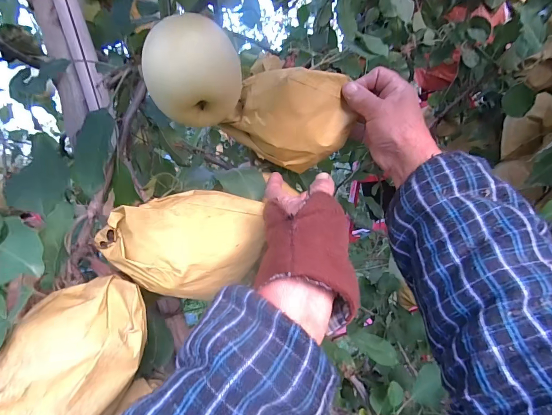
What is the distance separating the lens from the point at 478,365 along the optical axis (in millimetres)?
181

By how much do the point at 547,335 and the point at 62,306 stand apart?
0.995ft

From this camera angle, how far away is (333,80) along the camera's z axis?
0.314 metres

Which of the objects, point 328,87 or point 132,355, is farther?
point 328,87

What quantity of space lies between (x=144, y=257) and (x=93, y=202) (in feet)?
0.256

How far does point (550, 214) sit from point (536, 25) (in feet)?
0.866

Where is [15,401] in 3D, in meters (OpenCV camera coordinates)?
(-0.160, 0.119, 0.195)

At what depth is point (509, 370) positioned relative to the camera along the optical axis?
171 mm

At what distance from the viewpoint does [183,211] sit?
0.239 m

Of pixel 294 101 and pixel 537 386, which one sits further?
pixel 294 101

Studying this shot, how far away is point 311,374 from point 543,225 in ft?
0.604

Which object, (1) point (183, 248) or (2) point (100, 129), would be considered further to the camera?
(2) point (100, 129)

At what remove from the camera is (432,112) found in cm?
79.8

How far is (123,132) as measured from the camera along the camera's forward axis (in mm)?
284

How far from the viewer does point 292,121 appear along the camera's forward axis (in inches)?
11.78

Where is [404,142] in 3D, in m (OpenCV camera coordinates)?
(0.113, -0.057, 0.278)

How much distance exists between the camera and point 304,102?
0.297 metres

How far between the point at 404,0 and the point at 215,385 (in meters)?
0.686

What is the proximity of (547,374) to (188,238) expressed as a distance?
0.229 m

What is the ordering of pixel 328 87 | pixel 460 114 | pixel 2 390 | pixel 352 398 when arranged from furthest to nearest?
1. pixel 460 114
2. pixel 352 398
3. pixel 328 87
4. pixel 2 390

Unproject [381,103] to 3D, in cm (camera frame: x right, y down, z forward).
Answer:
(9.6, -9.6, 29.0)

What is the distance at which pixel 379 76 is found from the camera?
1.038 ft

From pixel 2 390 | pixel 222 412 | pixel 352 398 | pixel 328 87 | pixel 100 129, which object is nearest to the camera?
pixel 222 412
